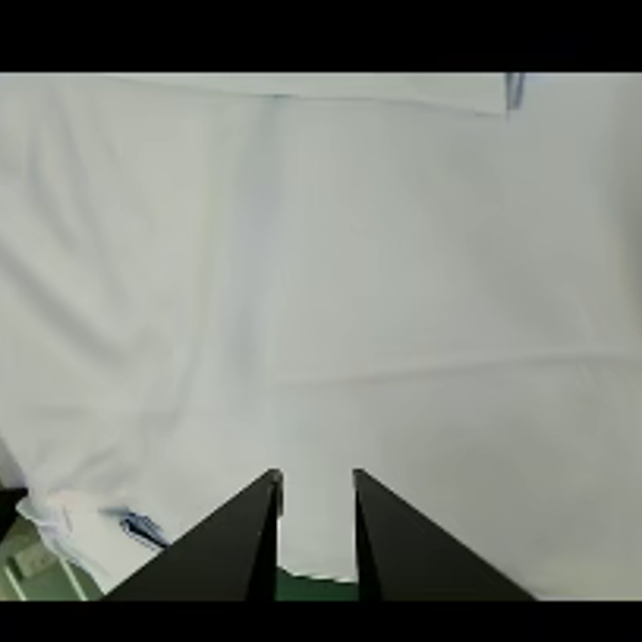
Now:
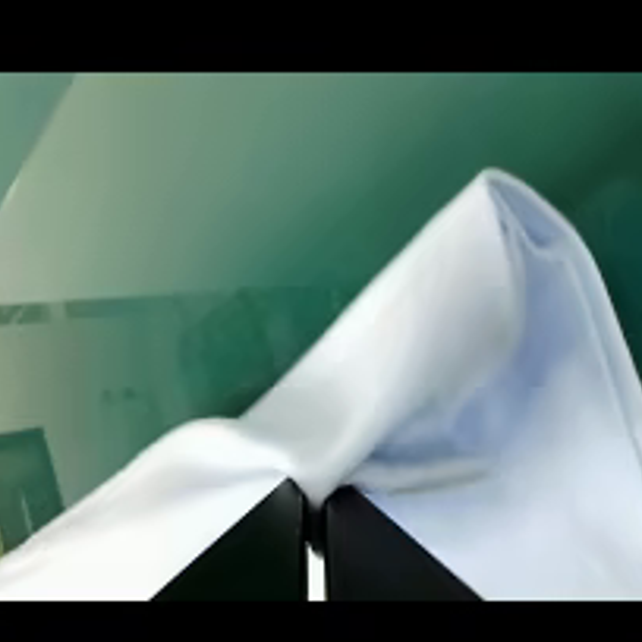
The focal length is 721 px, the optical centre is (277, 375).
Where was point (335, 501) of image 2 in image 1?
on the gripper
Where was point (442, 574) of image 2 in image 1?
on the gripper
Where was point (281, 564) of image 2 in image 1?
on the gripper
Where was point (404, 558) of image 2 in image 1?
on the gripper
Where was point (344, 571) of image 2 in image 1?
on the gripper
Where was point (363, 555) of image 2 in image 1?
on the gripper
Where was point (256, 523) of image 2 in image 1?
on the gripper
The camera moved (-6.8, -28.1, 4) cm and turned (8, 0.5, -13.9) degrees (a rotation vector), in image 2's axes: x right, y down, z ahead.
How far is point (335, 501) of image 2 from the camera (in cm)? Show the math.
Match in image 1: it moves with the camera, so can't triangulate
Depth by eye ≈ 14.4 cm
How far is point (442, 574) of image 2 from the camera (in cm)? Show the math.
Match in image 1: it moves with the camera, so can't triangulate
Depth by eye ≈ 11.2 cm
